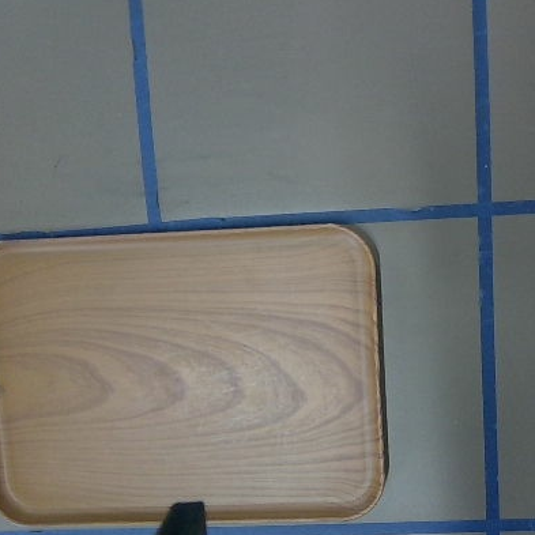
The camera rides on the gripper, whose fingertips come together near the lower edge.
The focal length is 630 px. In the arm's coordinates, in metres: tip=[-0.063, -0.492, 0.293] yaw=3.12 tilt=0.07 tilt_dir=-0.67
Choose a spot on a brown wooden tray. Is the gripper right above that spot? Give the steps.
Brown wooden tray: pixel (158, 369)
Spot straight below the gripper: (388, 335)
Error right in the picture ≈ -0.176 m
Error up in the picture ≈ -0.024 m
Picture right, in the arm's axes = (cos(yaw), sin(yaw)) = (cos(3.12), sin(3.12)) = (-1.000, 0.022)
Picture up, in the arm's axes = (-sin(yaw), cos(yaw)) = (-0.022, -1.000)
Move = error right × picture right + error up × picture up = -0.176 × (-1.000, 0.022) + (-0.024) × (-0.022, -1.000) = (0.177, 0.020) m
Goal = tip + move = (-0.063, -0.492) + (0.177, 0.020) = (0.114, -0.472) m
Distance to move = √(0.177² + 0.020²) = 0.178 m
Lined up (within 0.02 m)? 0.178 ≥ 0.02, so no
